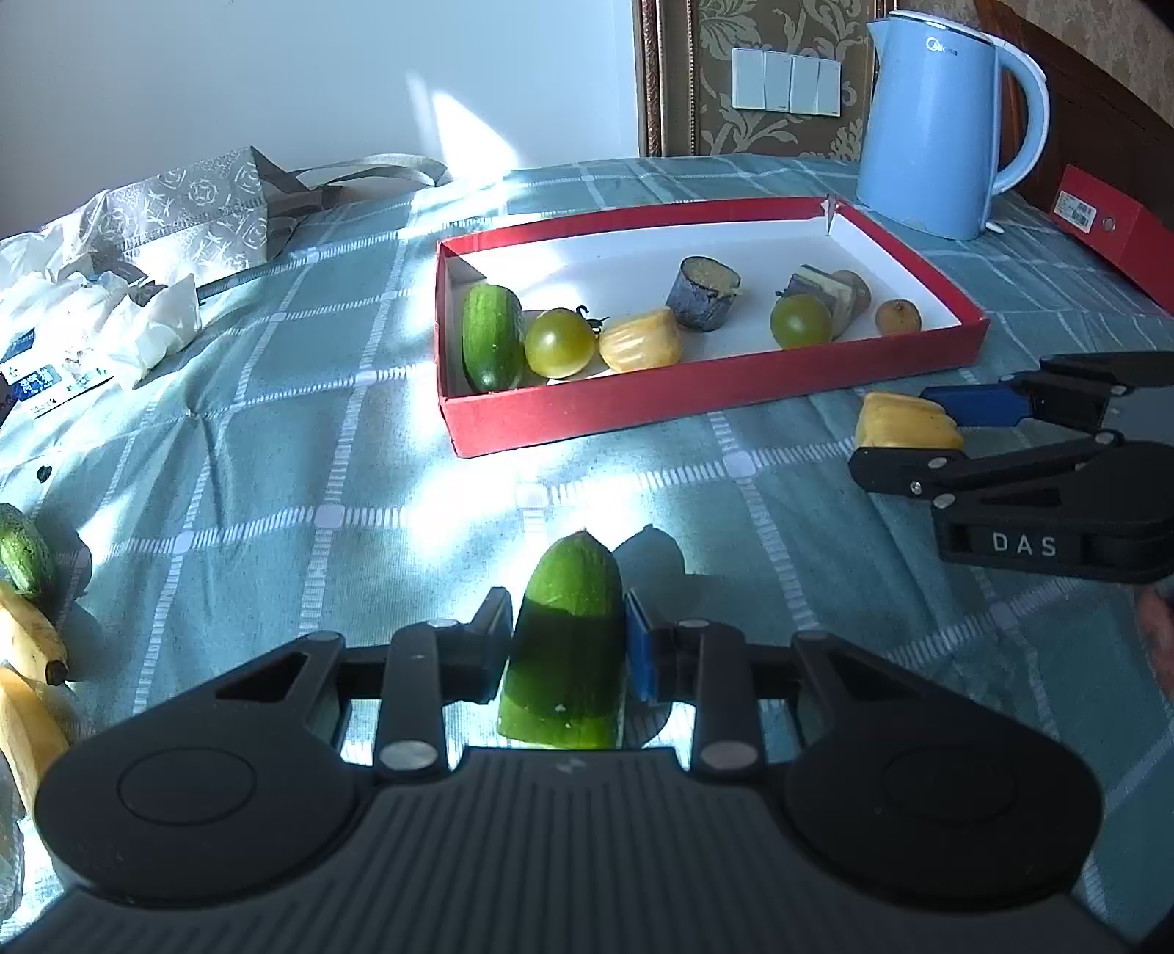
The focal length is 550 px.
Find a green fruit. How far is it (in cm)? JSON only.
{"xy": [491, 323], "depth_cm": 26.2}
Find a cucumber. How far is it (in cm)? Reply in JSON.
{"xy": [564, 677], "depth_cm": 12.3}
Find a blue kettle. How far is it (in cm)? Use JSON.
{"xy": [931, 173], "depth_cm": 39.0}
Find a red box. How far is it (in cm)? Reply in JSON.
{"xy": [601, 402], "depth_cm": 23.3}
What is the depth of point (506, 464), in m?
0.24
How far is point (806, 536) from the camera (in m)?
0.20
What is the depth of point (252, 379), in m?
0.31
